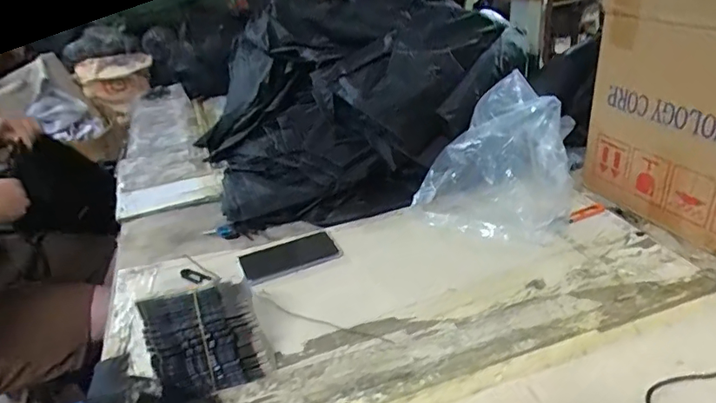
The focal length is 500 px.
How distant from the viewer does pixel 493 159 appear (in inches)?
33.69

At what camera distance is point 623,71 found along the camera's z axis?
2.427 ft

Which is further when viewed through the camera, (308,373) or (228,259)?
(228,259)

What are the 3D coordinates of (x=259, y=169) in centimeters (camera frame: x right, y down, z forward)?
(-19.7, -6.3, 99.0)

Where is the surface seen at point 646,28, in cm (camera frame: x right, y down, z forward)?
(40.1, -24.2, 69.1)

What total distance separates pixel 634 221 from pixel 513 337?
344 mm

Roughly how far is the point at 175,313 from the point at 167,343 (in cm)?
3.4

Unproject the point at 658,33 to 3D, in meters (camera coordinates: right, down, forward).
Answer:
(0.412, -0.231, 0.680)

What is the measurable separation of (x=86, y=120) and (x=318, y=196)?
184.8 cm

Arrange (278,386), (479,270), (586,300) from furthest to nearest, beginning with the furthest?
(479,270) → (586,300) → (278,386)

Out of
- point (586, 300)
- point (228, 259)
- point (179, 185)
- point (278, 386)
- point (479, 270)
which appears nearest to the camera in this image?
point (278, 386)

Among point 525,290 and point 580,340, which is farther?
point 525,290

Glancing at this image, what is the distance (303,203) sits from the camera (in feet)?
2.886

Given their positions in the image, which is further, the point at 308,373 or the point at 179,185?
the point at 179,185

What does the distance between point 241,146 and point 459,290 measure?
1.906 ft

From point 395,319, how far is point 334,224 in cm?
26.0

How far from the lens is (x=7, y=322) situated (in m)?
1.115

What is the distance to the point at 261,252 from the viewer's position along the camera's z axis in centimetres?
80.9

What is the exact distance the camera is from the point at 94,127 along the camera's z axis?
2.303m

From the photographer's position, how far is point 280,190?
2.955 ft

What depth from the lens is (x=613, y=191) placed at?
0.837 meters

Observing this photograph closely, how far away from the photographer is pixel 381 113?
2.972 ft

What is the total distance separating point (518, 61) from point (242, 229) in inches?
25.66
